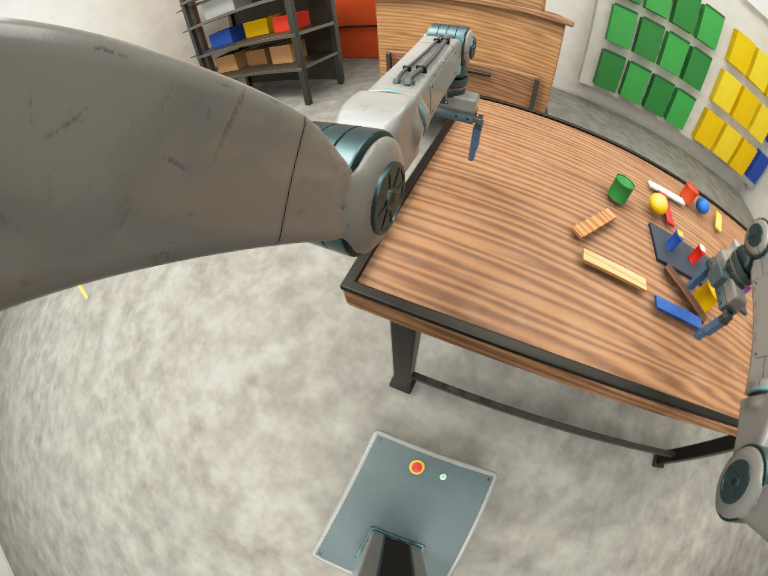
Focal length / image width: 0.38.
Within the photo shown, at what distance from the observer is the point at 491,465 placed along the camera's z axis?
0.983 m

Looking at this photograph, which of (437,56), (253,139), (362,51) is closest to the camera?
(253,139)

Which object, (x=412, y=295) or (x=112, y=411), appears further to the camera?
(x=112, y=411)

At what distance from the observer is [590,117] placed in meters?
2.640

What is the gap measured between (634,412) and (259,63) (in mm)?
4705

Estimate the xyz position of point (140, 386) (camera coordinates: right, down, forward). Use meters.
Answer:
(-1.369, 0.554, 1.186)

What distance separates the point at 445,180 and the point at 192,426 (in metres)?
1.469

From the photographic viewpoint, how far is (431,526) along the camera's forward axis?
685 mm

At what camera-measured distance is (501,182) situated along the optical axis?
0.593m

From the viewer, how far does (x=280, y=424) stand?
3.655 ft

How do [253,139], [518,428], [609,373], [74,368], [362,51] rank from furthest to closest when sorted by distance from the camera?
1. [362,51]
2. [74,368]
3. [518,428]
4. [609,373]
5. [253,139]

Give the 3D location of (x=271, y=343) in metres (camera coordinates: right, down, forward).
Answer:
(-0.537, 0.265, 1.317)

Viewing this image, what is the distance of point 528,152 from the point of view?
0.664 m

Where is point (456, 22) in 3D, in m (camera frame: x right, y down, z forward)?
(0.429, -1.570, 1.197)

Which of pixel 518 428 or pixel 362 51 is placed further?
pixel 362 51

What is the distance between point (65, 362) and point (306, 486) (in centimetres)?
215.9

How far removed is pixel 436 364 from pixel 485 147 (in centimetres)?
89.5

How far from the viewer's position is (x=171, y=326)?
1.383m

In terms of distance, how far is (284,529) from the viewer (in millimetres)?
865

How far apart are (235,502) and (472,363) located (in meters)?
1.228

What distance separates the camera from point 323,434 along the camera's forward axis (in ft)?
3.582

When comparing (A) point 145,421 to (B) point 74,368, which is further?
(B) point 74,368

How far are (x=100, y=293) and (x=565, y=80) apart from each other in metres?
5.985
